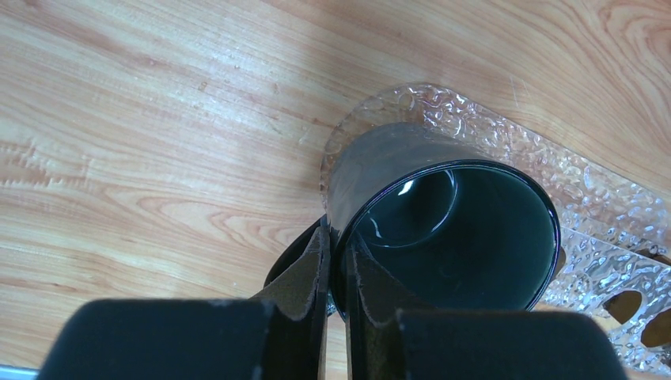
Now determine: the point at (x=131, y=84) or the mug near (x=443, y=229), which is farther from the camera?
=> mug near (x=443, y=229)
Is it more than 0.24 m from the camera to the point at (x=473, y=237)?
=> Nope.
